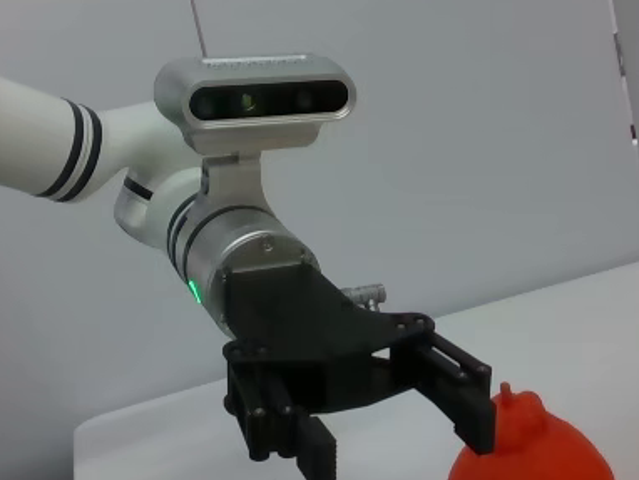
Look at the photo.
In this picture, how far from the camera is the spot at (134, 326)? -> Roughly 901 millimetres.
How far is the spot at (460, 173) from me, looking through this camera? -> Roughly 964 millimetres.
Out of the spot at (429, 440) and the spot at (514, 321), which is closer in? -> The spot at (429, 440).
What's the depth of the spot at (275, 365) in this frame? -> Roughly 437 millimetres.
